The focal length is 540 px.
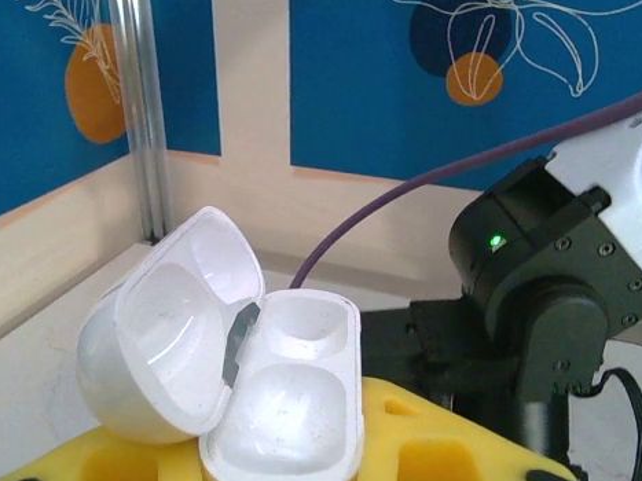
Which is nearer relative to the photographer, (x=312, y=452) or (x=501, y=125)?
(x=312, y=452)

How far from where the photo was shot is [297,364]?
7.9cm

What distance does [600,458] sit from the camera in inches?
18.97

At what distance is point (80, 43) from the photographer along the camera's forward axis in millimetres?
668

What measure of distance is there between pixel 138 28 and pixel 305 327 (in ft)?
2.464

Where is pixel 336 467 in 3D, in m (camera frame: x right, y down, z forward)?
(0.002, 0.026, 0.064)

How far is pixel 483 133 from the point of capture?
2.120ft

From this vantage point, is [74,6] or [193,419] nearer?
[193,419]

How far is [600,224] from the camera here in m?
0.214

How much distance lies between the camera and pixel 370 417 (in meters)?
0.075

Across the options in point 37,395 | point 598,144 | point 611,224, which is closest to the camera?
point 611,224

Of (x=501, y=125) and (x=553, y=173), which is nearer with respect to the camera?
(x=553, y=173)

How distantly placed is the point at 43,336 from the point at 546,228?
57.4 cm

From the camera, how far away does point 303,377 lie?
3.03 inches

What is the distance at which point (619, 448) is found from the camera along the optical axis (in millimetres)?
491

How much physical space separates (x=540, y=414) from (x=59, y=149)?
2.078ft

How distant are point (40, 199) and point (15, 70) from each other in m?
0.161

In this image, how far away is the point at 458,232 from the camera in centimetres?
27.4

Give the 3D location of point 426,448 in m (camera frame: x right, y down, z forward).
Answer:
(0.013, 0.026, 0.071)

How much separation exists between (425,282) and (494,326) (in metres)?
0.531

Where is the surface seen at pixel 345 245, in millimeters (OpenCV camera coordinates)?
(34, 6, 782)

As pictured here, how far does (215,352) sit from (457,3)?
0.609 metres

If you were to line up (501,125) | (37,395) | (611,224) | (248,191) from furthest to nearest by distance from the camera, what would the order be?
(248,191), (501,125), (37,395), (611,224)
